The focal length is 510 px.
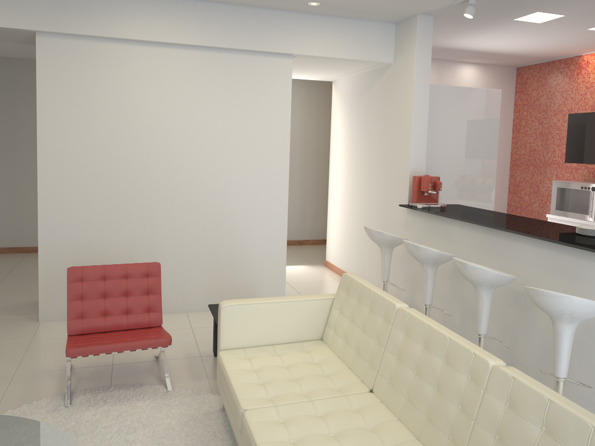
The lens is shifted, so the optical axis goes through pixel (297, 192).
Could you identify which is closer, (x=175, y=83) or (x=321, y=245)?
(x=175, y=83)

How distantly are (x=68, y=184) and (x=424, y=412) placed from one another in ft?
13.0

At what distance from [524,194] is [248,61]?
5133mm

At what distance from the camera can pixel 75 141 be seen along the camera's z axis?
4948 millimetres

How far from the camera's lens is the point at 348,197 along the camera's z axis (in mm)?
6993

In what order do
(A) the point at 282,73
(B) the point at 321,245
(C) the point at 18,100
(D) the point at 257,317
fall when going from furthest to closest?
(B) the point at 321,245
(C) the point at 18,100
(A) the point at 282,73
(D) the point at 257,317

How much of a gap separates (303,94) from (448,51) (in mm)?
2800

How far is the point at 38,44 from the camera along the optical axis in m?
4.77

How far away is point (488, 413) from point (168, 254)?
12.8 feet

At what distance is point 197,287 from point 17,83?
4.77 meters

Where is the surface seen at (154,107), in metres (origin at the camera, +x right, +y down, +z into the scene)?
(-1.43, -0.85, 5.14)

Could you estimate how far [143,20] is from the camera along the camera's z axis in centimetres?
495

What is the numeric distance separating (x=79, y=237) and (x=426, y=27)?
410cm

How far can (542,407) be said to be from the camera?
1.82 metres

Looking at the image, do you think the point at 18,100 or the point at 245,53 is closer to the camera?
the point at 245,53

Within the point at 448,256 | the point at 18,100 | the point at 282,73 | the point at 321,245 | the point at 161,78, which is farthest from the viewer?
the point at 321,245

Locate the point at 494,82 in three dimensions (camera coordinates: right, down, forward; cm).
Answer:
(314, -176, 822)

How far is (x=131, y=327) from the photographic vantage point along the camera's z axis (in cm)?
398

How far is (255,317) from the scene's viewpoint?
3.42m

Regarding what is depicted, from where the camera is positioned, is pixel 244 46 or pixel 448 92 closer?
pixel 244 46

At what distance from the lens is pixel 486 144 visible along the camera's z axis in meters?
5.93

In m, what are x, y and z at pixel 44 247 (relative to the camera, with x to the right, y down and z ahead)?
(-2.44, 0.53, 4.95)

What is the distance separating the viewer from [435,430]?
2286mm
